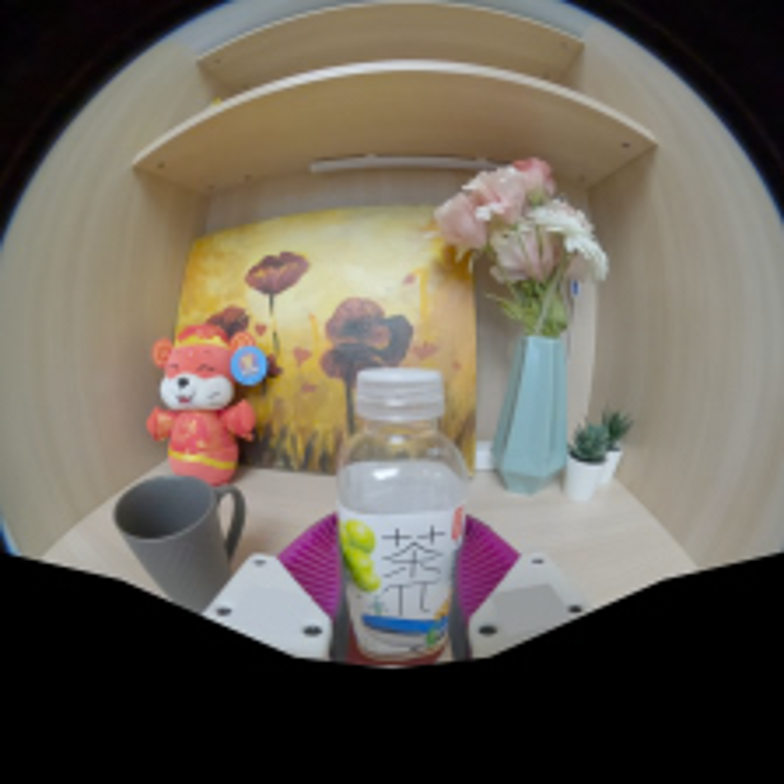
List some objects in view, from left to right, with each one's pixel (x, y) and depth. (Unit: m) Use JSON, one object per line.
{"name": "gray mug", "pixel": [169, 526], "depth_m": 0.182}
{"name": "red plush toy", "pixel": [201, 421], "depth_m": 0.340}
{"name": "yellow flower painting", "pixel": [327, 295], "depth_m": 0.410}
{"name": "pink artificial flower", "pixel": [460, 225], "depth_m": 0.302}
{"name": "pink artificial flower", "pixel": [495, 194], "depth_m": 0.258}
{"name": "pink artificial flower", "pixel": [519, 253], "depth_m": 0.300}
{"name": "blue vase", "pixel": [530, 439], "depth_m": 0.340}
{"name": "pink artificial flower", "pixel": [540, 187], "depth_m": 0.254}
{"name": "white artificial flower", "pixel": [568, 222], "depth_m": 0.256}
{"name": "small potted succulent", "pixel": [589, 446], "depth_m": 0.326}
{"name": "small potted succulent", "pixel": [614, 421], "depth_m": 0.345}

